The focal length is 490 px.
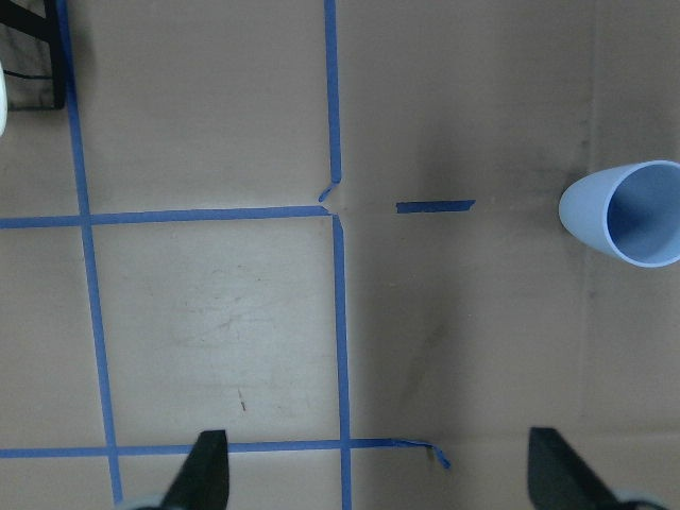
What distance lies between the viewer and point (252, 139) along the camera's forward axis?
45.8 centimetres

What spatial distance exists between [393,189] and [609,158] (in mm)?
203

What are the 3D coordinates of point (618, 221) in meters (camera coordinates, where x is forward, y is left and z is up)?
(0.461, -0.258, 0.033)

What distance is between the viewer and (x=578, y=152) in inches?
18.06

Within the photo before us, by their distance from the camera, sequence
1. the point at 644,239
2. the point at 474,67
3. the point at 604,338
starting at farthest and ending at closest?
the point at 604,338, the point at 474,67, the point at 644,239

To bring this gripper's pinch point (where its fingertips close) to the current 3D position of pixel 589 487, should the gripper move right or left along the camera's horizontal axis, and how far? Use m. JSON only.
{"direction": "right", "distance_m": 0.044}

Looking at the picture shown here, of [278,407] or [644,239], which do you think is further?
[278,407]

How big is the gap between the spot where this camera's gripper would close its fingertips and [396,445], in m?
0.373

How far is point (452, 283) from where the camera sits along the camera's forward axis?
1.570ft

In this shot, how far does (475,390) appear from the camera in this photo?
49.5cm

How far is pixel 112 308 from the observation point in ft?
1.587

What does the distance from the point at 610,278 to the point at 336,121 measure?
304 mm

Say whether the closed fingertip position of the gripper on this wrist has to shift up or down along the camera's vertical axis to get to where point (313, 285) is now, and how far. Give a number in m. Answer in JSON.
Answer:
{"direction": "up", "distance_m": 0.030}

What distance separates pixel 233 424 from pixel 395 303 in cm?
20.7

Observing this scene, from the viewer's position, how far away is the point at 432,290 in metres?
0.480

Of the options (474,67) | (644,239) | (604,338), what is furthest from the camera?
(604,338)

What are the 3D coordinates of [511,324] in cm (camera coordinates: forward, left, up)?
(48.5, -16.6, -6.6)

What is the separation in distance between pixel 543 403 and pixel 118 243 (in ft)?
1.471

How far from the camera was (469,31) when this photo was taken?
1.451ft

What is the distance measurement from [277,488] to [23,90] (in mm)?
457

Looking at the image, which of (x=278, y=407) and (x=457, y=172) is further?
(x=278, y=407)

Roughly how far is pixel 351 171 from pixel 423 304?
14.6 cm

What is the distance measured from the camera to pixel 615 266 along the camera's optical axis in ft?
1.560

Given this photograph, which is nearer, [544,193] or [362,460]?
[544,193]

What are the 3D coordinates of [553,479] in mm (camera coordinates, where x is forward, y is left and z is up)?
(128, -55, -58)

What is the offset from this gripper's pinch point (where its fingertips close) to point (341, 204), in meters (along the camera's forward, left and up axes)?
(0.307, 0.013, 0.107)

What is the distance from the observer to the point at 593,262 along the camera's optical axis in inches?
18.70
